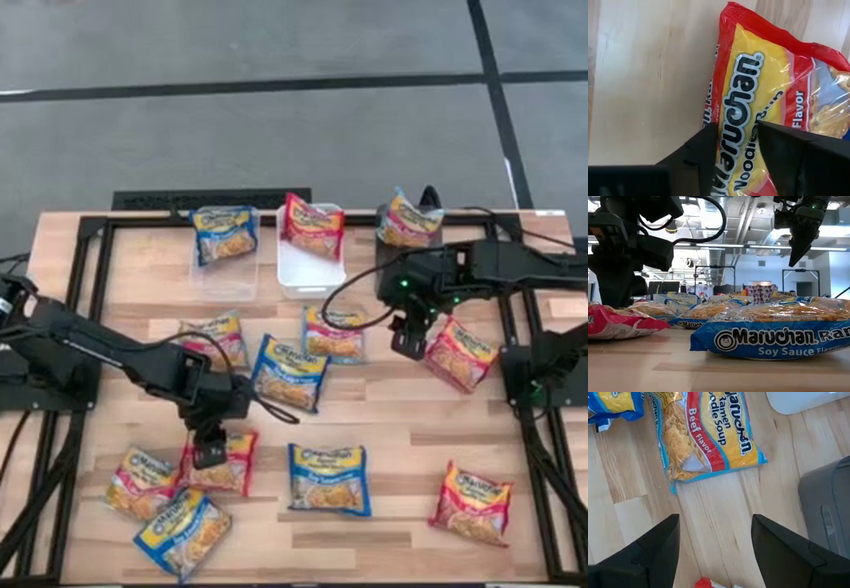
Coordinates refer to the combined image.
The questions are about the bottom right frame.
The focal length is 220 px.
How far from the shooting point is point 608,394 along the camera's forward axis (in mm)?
197

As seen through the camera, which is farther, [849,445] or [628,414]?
[849,445]

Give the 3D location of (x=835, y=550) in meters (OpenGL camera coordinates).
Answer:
(0.113, -0.059, -0.220)

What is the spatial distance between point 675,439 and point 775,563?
183 millimetres

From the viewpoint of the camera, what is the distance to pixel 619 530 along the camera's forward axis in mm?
252

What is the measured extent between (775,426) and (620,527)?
0.230 meters

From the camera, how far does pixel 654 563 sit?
62mm

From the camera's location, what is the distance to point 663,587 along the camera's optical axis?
0.073 metres

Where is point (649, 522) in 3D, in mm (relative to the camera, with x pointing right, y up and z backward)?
(-85, -39, -255)

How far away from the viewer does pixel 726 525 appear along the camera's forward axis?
26.3cm

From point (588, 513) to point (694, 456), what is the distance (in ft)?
0.495

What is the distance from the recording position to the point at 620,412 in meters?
0.204

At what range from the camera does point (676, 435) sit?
0.754 ft

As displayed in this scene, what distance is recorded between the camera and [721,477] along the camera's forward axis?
26.5cm

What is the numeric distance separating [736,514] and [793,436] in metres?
0.120

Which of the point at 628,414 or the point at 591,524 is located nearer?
the point at 628,414

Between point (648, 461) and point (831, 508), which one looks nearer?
point (831, 508)

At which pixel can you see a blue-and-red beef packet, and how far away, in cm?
[704, 423], 22.5 cm
